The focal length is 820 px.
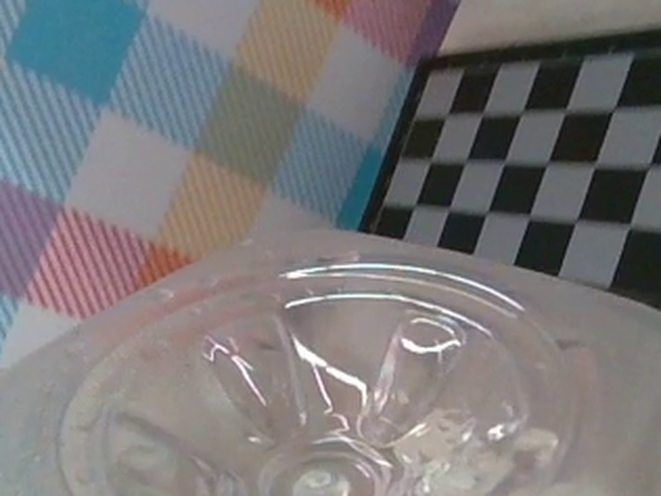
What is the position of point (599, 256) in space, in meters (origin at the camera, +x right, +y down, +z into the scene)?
(0.169, 0.006, 0.520)

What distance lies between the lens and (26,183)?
66.3 cm

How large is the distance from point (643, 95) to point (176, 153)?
0.388 meters

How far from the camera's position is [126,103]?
0.697 metres

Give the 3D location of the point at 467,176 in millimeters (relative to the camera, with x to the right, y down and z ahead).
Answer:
(105, -54, 636)

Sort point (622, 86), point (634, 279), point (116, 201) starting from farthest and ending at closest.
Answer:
point (116, 201) > point (622, 86) > point (634, 279)

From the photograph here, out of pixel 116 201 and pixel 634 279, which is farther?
pixel 116 201

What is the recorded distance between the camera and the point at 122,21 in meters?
0.682

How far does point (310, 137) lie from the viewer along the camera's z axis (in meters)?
0.804

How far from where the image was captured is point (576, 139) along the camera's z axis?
0.568 m

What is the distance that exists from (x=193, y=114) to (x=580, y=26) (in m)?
0.331

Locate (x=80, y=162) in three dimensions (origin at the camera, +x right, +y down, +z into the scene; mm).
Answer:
(-208, -71, 685)

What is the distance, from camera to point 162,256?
2.431ft

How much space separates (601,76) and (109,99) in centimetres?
38.7

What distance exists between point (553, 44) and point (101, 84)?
14.13 inches

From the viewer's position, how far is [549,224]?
1.836 ft

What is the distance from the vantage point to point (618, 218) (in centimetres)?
51.9

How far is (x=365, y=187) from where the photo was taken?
33.52 inches

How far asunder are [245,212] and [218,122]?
8.9 centimetres

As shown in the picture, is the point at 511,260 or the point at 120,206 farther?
the point at 120,206

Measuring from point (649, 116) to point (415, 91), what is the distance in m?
0.238

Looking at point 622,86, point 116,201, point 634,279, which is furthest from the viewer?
point 116,201
